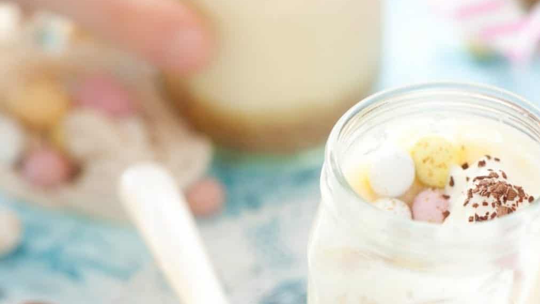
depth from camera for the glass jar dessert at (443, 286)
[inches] About 15.2 in
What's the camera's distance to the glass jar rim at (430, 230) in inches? About 15.0 in
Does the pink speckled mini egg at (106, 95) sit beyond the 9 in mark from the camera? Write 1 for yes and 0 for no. 1
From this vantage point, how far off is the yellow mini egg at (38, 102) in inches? About 21.6 in
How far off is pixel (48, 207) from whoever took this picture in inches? About 20.8 in
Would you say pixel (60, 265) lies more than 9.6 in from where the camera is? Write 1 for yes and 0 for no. 1
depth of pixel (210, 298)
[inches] About 17.7 in
